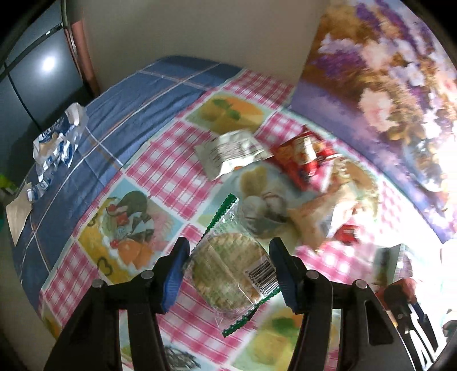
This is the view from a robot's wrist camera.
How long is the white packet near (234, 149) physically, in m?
0.080 m.
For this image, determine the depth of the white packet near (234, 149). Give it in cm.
21.9 cm.
